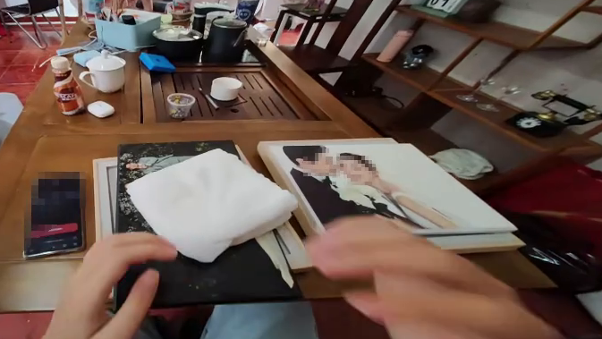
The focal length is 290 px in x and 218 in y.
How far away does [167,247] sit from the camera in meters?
0.216

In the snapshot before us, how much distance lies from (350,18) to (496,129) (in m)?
0.999

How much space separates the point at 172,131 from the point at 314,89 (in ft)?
1.580

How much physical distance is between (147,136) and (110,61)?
0.274m

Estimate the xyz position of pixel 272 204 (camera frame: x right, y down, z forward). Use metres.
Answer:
(-0.032, 0.054, 0.368)

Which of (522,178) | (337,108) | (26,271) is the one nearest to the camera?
(26,271)

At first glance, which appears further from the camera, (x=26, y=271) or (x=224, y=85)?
(x=224, y=85)

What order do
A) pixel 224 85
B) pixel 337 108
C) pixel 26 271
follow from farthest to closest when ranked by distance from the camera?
1. pixel 337 108
2. pixel 224 85
3. pixel 26 271

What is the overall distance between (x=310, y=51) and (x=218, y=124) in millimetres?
1647

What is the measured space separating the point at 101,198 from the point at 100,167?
0.245 ft

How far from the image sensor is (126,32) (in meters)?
0.722

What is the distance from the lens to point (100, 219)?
33.5 centimetres

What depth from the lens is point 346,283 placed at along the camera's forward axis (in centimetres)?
17.1

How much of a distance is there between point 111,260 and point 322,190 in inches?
14.13

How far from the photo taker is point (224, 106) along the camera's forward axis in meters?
0.747

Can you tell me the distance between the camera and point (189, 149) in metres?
0.464

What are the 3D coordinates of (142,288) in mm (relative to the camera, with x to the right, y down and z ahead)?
(-104, 115, 195)

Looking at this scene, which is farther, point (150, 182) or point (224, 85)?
point (224, 85)

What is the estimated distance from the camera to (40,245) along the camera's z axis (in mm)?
298

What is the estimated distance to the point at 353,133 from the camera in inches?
28.96

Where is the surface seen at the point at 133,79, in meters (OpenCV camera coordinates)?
(-0.413, -0.320, 0.663)

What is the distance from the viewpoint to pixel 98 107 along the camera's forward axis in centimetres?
50.1
